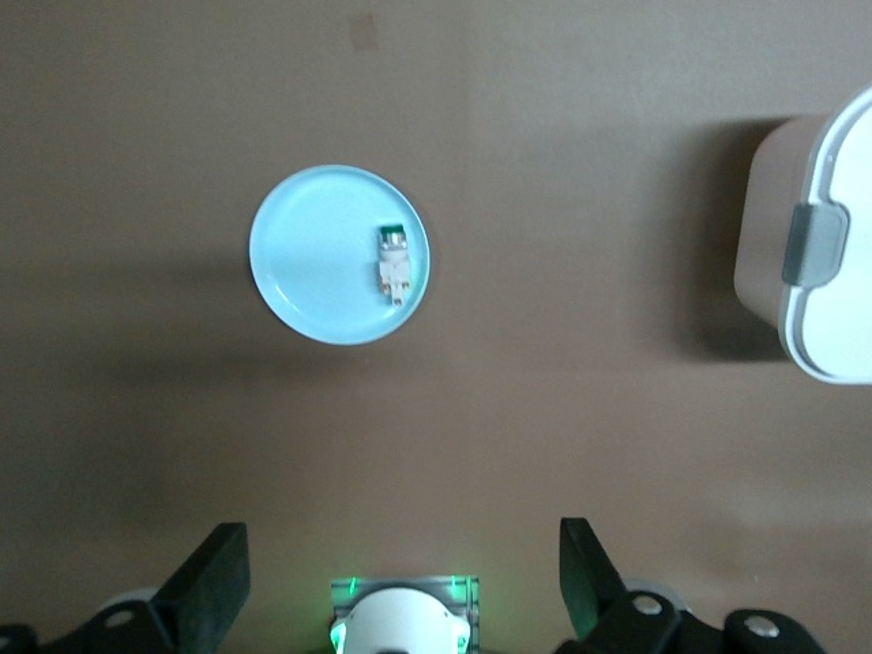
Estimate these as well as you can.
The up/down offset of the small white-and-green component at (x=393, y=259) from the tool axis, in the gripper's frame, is 10.3 centimetres up.
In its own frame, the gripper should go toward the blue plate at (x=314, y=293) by 12.6 centimetres left and 6.8 centimetres up.
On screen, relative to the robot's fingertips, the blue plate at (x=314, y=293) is higher.
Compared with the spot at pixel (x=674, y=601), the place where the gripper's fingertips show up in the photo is higher.
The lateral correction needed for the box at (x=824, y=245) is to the right.
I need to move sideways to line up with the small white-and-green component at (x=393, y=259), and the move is 3.8 centimetres left.
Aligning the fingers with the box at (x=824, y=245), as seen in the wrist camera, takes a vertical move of 10.8 centimetres up.
